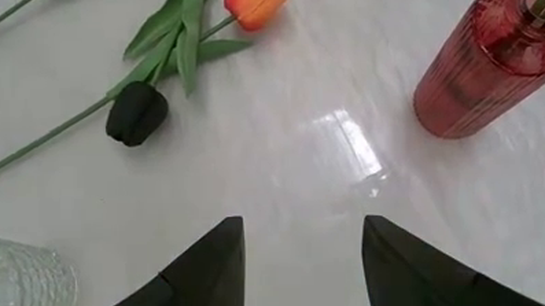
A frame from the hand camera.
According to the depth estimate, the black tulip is 11.5 inches from the camera.
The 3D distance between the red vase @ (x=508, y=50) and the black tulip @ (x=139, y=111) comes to 8.4 inches.
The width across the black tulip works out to 1.3 inches.
